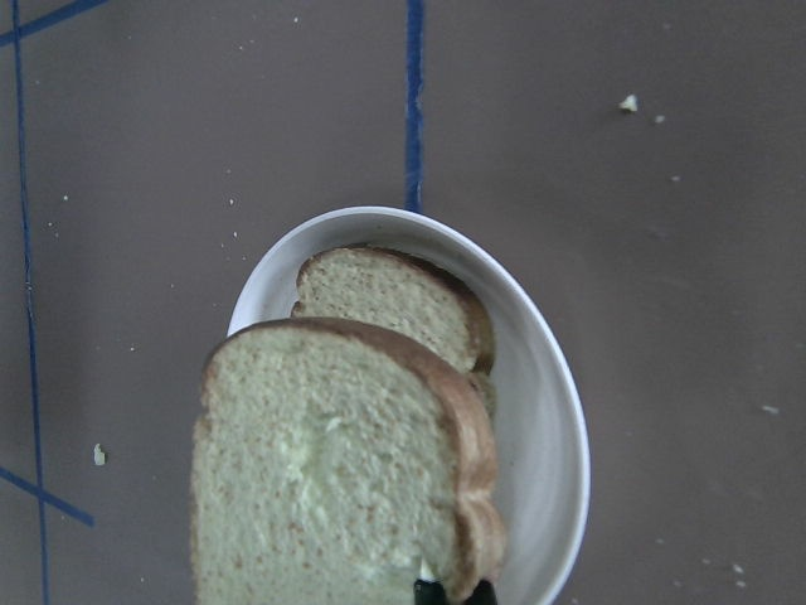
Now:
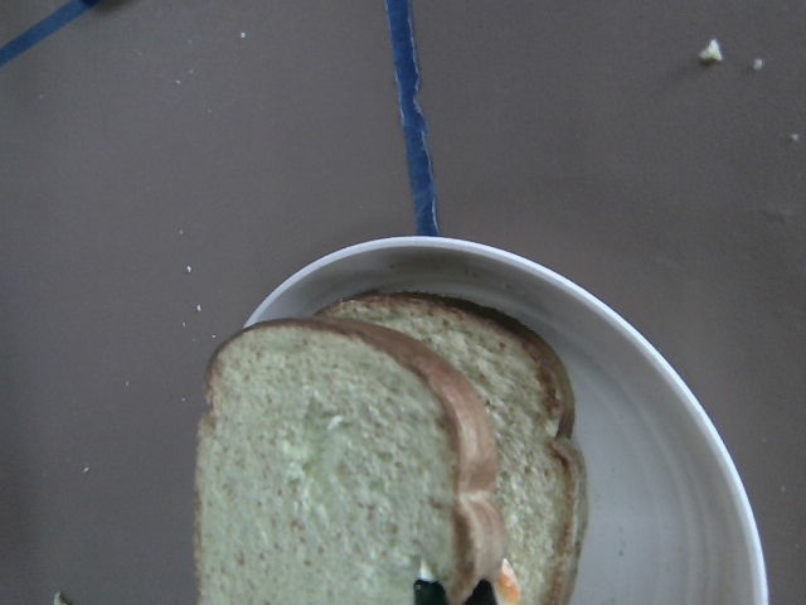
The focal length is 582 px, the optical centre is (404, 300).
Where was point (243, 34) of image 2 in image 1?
[296, 19]
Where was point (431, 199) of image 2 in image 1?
[418, 179]
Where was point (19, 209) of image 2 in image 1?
[101, 129]
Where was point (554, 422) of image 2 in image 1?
[471, 359]
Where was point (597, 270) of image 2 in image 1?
[526, 254]
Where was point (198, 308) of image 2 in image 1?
[234, 234]
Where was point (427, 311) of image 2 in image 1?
[397, 265]
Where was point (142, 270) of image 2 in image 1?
[195, 196]
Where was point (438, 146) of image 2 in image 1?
[429, 139]
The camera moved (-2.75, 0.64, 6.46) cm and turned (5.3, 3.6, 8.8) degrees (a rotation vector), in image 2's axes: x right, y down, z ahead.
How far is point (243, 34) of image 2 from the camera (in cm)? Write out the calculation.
Match in image 1: (296, 19)
Lens distortion: small
Corrected for the turn = (296, 19) rotated by (-5.3, -3.6, -8.8) degrees = (226, 101)
Parallax in y = 101 − 34 = 67 px
Pixels from centre = 101 − 300 = -199 px
Depth = (focal length × move down − pixels from centre × move ahead) ÷ parallax = (582 × 0.64 − (-199) × 6.46) ÷ 67 = (372.48 − (-1285.54)) ÷ 67 = 1658.02 ÷ 67 = 24.7 cm
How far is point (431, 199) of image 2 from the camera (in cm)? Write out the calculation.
Match in image 1: (418, 179)
Lens distortion: small
Corrected for the turn = (418, 179) rotated by (-5.3, -3.6, -8.8) degrees = (367, 236)
Parallax in x = 367 − 431 = -64 px
Pixels from centre = 367 − 404 = -37 px
Depth = (focal length × move right − pixels from centre × move ahead) ÷ parallax = (582 × (-2.75) − (-37) × 6.46) ÷ (-64) = (-1600.5 − (-239.02)) ÷ (-64) = -1361.48 ÷ (-64) = 21.3 cm
